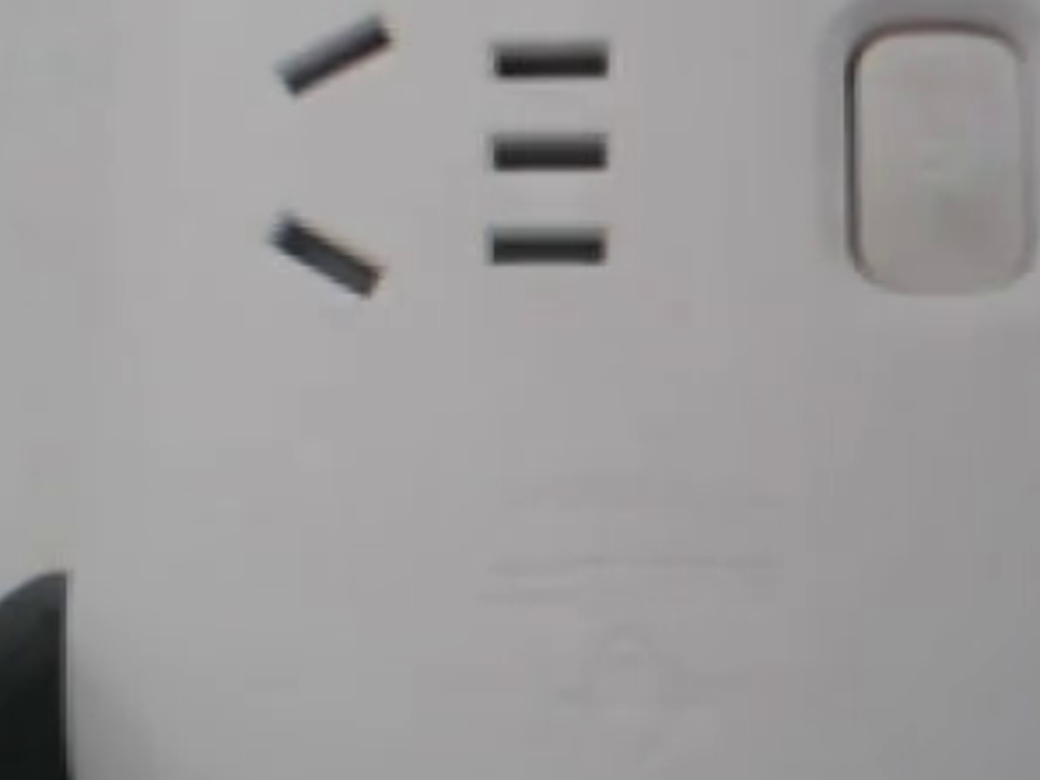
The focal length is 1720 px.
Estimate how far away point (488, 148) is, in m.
0.112
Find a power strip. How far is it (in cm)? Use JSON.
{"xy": [649, 557], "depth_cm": 10.5}
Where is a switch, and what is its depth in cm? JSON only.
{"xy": [936, 103], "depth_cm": 11.1}
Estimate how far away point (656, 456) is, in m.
0.106
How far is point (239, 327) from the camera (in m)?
0.111
